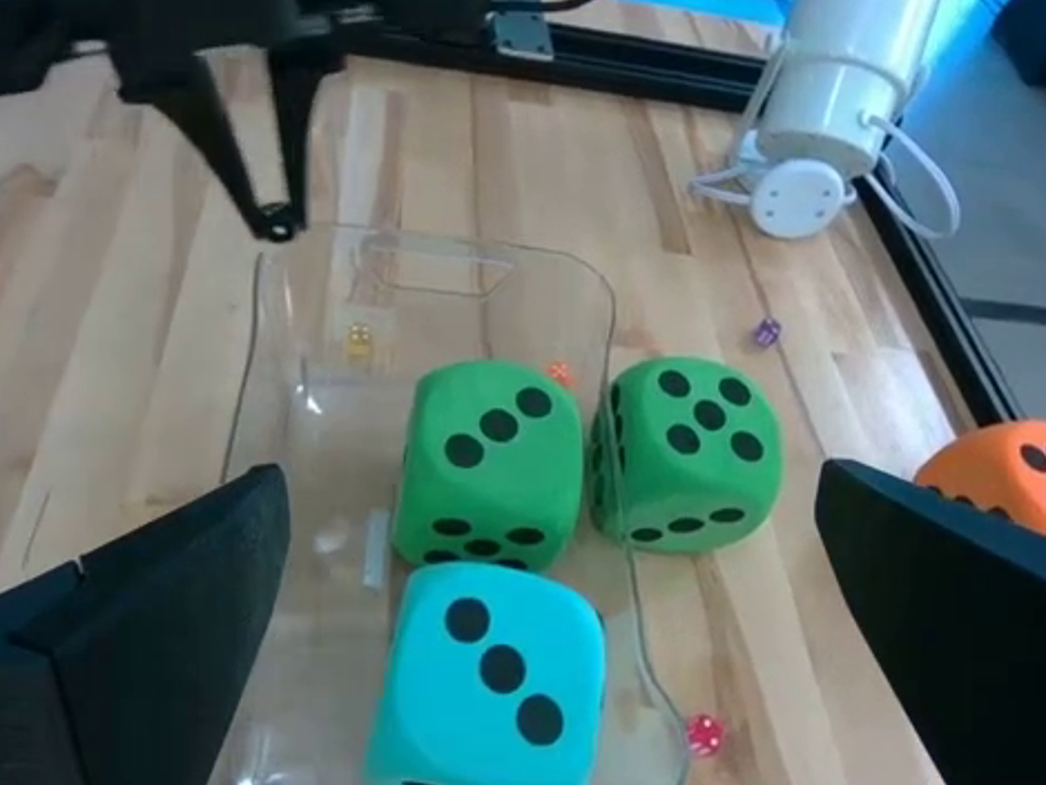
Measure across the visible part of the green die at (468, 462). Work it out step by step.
True size ≈ 7.5 cm
Endpoints: (407, 459), (581, 470)
Apparent size = √((581 - 407)² + (470 - 459)²) = 174 px
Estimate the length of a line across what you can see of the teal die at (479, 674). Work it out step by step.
True size ≈ 8.0 cm
Endpoints: (386, 674), (605, 674)
Apparent size = 605 - 386 = 219 px
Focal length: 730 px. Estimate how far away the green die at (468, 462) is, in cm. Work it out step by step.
Distance = focal length · true size / apparent size = 730 · 7.5 / 174 = 31.5 cm
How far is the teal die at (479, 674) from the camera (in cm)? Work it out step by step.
Distance = focal length · true size / apparent size = 730 · 8.0 / 219 = 26.7 cm
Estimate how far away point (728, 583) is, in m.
0.394
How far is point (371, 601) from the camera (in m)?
0.350
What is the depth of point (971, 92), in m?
2.934
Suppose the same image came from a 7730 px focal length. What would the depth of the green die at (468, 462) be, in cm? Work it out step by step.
Distance = focal length · true size / apparent size = 7730 · 7.5 / 174 = 333.2 cm
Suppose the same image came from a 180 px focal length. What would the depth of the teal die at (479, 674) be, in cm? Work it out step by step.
Distance = focal length · true size / apparent size = 180 · 8.0 / 219 = 6.6 cm
